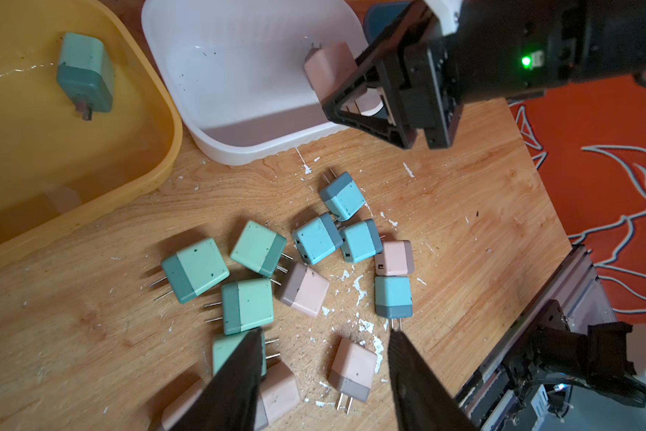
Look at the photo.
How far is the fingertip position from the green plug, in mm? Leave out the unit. 270
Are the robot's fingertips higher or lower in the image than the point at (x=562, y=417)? higher
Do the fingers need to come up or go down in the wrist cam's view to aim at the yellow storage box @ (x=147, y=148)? up
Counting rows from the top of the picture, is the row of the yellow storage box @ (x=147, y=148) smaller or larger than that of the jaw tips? smaller
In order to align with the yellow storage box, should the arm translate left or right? left
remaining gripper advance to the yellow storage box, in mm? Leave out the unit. 181
